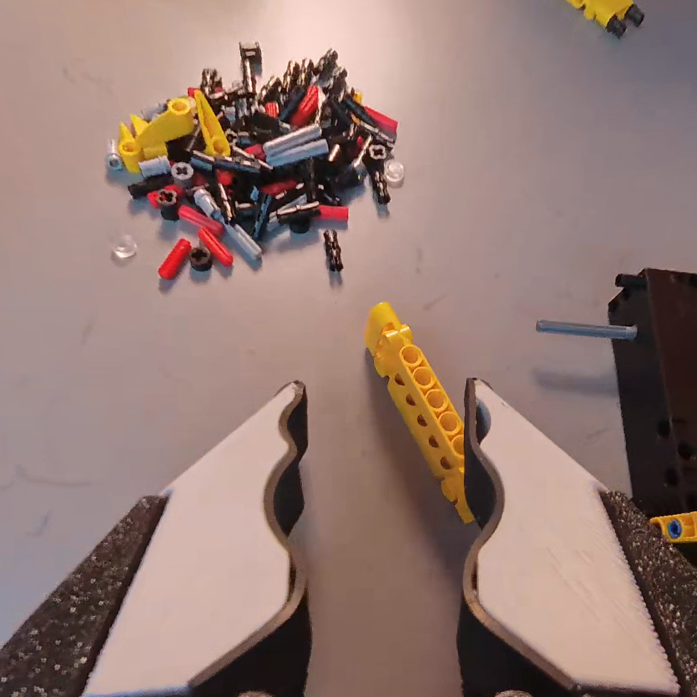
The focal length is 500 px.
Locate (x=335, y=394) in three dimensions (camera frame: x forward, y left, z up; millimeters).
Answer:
(171, 3, -18)

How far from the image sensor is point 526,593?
2.61 inches

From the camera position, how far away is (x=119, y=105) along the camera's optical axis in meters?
0.223

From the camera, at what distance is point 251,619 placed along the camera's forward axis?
66 mm

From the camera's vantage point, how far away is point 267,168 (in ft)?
0.657

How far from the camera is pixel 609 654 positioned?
56 millimetres

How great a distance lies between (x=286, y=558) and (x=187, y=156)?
0.560 ft

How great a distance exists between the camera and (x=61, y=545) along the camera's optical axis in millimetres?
142

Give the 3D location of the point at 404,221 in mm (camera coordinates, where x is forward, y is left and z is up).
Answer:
(208, -24, 46)

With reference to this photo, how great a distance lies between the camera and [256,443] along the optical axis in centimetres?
10.8

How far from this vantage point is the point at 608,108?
251mm
